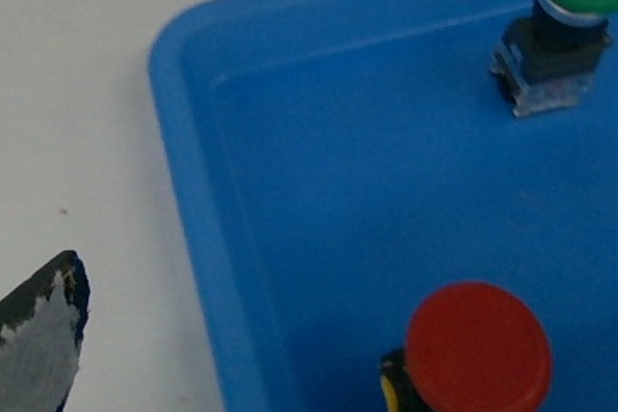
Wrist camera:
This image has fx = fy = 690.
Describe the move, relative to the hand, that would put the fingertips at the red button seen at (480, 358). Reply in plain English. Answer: Looks like 1.4 inches to the right, 2.9 inches down and 1.8 inches forward.
